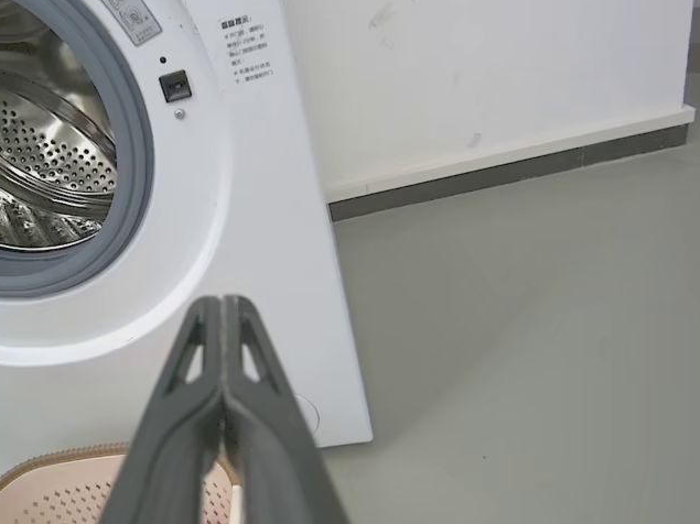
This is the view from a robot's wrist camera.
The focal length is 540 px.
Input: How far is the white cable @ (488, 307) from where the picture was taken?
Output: no white cable in view
Input: At which pixel can you see a dark skirting, and how far away, in cm?
Output: (503, 172), 117 cm
